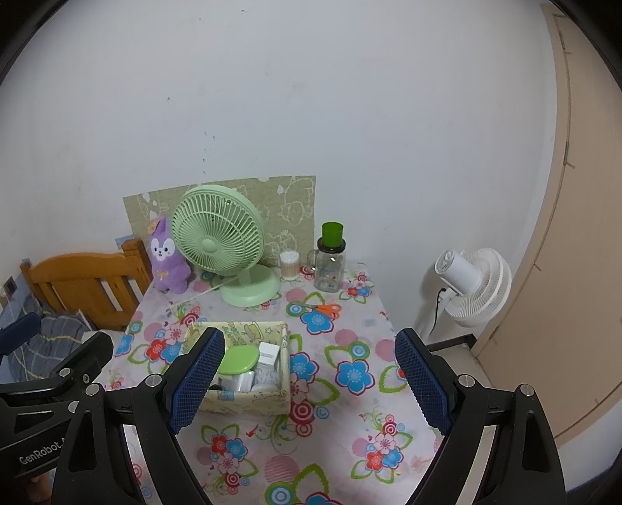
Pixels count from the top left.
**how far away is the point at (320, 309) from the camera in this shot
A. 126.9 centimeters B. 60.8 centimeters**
B

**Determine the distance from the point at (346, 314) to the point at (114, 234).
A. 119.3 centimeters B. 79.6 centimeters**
B

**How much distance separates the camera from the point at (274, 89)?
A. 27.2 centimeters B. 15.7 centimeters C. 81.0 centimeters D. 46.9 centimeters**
D

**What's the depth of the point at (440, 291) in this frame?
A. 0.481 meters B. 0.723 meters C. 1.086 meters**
B

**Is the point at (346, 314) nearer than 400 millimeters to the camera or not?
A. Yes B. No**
B

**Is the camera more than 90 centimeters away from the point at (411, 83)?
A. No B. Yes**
A

